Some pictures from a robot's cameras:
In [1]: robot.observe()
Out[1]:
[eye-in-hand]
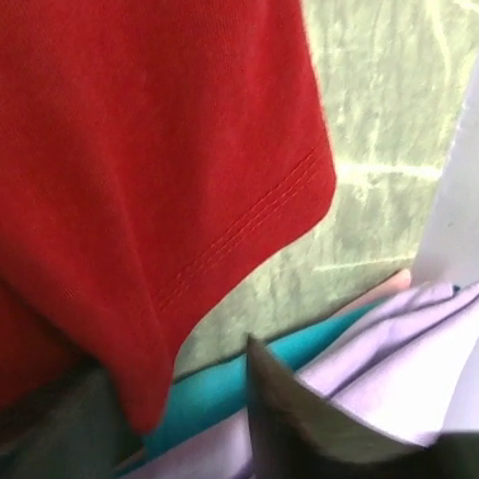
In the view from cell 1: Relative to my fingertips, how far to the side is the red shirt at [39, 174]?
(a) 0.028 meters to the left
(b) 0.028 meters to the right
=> a
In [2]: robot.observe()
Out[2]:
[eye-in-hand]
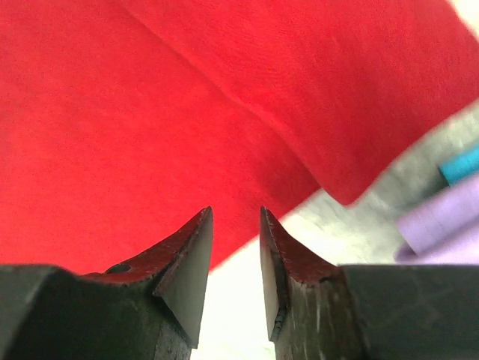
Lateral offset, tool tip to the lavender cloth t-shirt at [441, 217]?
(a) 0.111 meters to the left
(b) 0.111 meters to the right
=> b
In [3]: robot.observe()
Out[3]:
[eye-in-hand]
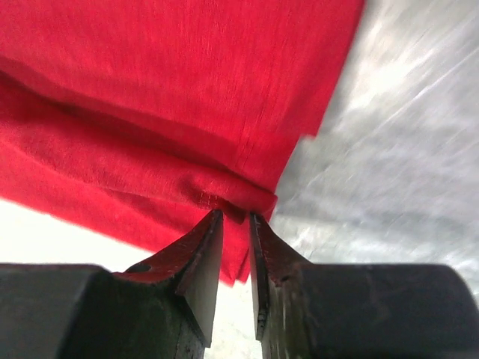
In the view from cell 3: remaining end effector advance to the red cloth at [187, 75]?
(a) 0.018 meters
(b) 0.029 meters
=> b
